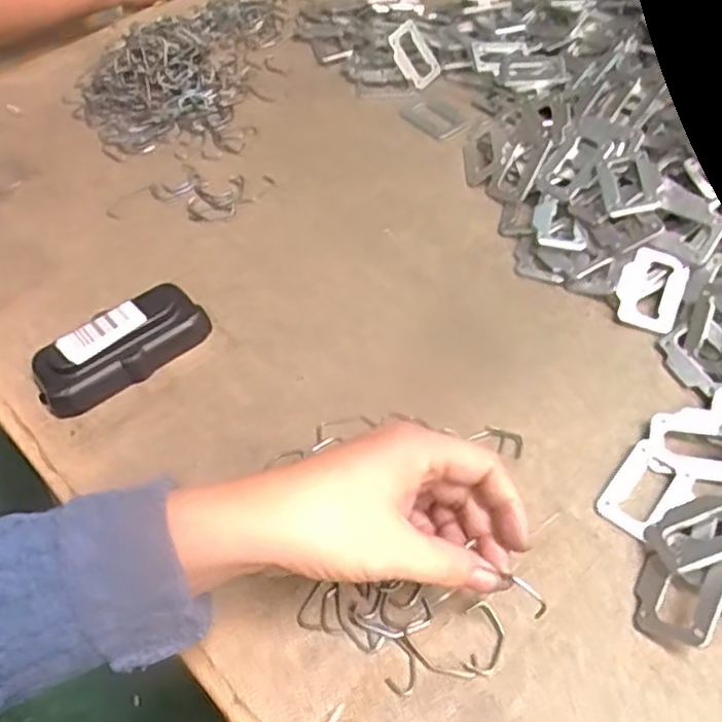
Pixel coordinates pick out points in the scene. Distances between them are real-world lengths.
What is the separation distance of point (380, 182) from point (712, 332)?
0.263 metres

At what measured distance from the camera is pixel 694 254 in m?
0.452

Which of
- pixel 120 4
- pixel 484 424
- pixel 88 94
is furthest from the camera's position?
pixel 120 4

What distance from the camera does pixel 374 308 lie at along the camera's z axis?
475 millimetres

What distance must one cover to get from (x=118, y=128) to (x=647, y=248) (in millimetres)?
441

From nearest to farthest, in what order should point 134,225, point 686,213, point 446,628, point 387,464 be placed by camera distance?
1. point 387,464
2. point 446,628
3. point 686,213
4. point 134,225

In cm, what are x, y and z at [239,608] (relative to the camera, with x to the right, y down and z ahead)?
(-6.2, 12.5, 35.6)

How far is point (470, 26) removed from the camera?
25.41 inches

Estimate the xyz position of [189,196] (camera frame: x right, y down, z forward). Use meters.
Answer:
(-0.133, -0.128, 0.547)

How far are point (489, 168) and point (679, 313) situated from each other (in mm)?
181

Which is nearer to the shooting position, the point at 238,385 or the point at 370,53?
the point at 238,385

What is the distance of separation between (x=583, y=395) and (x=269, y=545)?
228 mm

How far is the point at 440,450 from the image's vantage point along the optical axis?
29.9 centimetres

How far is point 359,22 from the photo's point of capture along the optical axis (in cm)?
67.3

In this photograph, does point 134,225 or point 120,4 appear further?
point 120,4

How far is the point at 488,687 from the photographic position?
1.073ft

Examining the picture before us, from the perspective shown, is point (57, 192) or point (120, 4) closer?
point (57, 192)

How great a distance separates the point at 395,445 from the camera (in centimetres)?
29.5

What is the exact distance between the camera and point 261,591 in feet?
1.183

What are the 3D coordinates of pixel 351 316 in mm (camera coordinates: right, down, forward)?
(-7, -30, 471)

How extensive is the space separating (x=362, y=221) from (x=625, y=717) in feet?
1.174

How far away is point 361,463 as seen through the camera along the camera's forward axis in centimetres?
29.2

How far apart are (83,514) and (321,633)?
0.134 m
